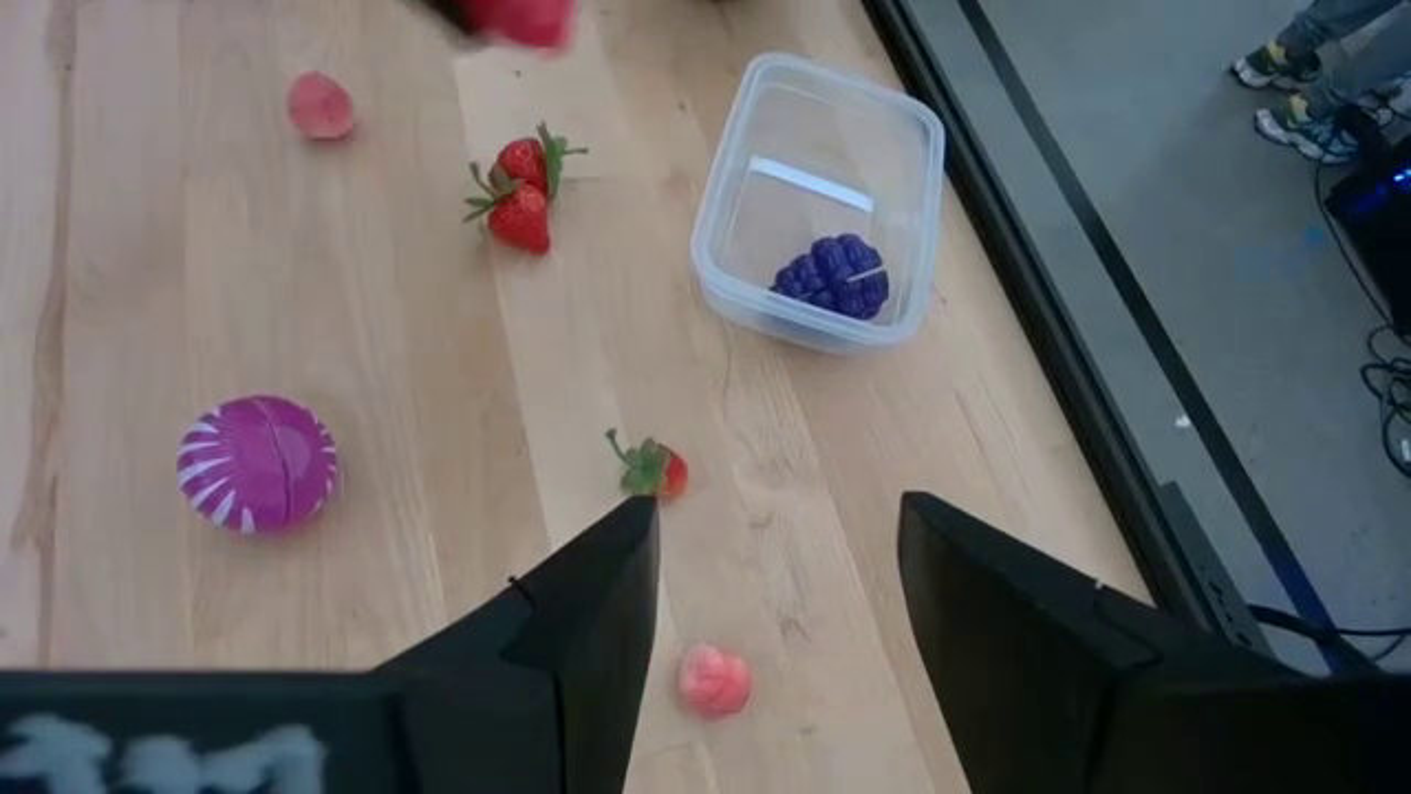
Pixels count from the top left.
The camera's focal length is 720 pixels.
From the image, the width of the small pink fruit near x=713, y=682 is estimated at 1.2 inches.
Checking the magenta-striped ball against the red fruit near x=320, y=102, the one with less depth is the magenta-striped ball.
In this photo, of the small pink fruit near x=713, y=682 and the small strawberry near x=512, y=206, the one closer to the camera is the small pink fruit.
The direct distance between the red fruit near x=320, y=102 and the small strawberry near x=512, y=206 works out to 4.5 inches.
